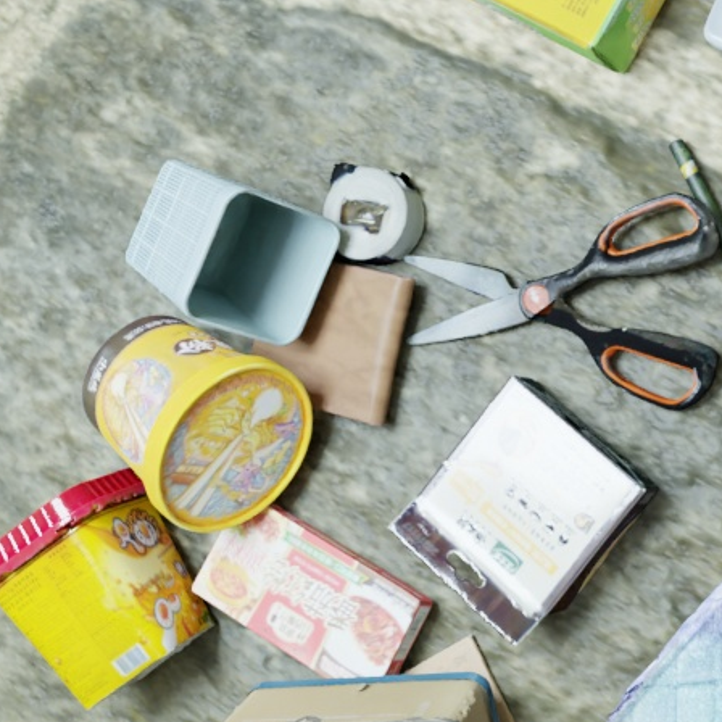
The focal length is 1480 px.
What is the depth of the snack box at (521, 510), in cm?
92.5
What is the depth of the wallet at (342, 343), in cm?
99.9
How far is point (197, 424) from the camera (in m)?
0.91
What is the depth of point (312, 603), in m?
0.96
